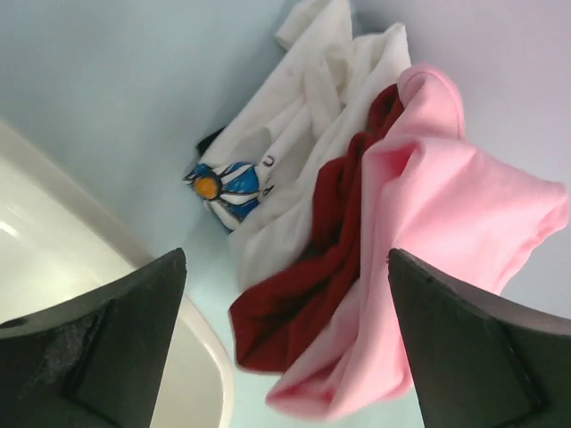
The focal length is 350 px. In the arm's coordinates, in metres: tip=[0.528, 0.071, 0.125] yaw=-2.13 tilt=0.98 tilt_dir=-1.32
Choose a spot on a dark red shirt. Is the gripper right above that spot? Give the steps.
Dark red shirt: at (299, 299)
Where the gripper would land: (166, 217)
Error right in the image ~ 0.029 m
Error up in the image ~ -0.037 m
Image right, in the arm's axes = (cos(yaw), sin(yaw)) = (cos(-2.13), sin(-2.13)) = (-0.531, -0.848)
Image up, in the arm's axes = (-sin(yaw), cos(yaw)) = (0.848, -0.531)
Move = error right * image right + error up * image up = 0.029 * (-0.531, -0.848) + (-0.037) * (0.848, -0.531) = (-0.047, -0.005) m
New position = tip + move = (0.528, 0.071) + (-0.047, -0.005) = (0.481, 0.066) m
Length of the move = sqrt((-0.047)**2 + (-0.005)**2) = 0.047 m
Lined up (within 0.02 m)? 0.047 >= 0.02, so no
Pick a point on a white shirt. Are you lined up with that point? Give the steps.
White shirt: at (303, 125)
Where the gripper would land: (166, 217)
Error right in the image ~ 0.075 m
Error up in the image ~ 0.056 m
Image right, in the arm's axes = (cos(yaw), sin(yaw)) = (cos(-2.13), sin(-2.13)) = (-0.531, -0.848)
Image up, in the arm's axes = (-sin(yaw), cos(yaw)) = (0.848, -0.531)
Move = error right * image right + error up * image up = 0.075 * (-0.531, -0.848) + 0.056 * (0.848, -0.531) = (0.008, -0.093) m
New position = tip + move = (0.528, 0.071) + (0.008, -0.093) = (0.536, -0.022) m
Length of the move = sqrt(0.008**2 + (-0.093)**2) = 0.093 m
Lined up (within 0.02 m)? 0.093 >= 0.02, so no
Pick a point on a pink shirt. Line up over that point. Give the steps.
Pink shirt: at (446, 223)
Where the gripper would land: (166, 217)
Error right in the image ~ 0.074 m
Error up in the image ~ 0.008 m
Image right, in the arm's axes = (cos(yaw), sin(yaw)) = (cos(-2.13), sin(-2.13)) = (-0.531, -0.848)
Image up, in the arm's axes = (-sin(yaw), cos(yaw)) = (0.848, -0.531)
Move = error right * image right + error up * image up = 0.074 * (-0.531, -0.848) + 0.008 * (0.848, -0.531) = (-0.033, -0.067) m
New position = tip + move = (0.528, 0.071) + (-0.033, -0.067) = (0.495, 0.004) m
Length of the move = sqrt((-0.033)**2 + (-0.067)**2) = 0.075 m
Already lined up (within 0.02 m)? 0.075 >= 0.02, so no
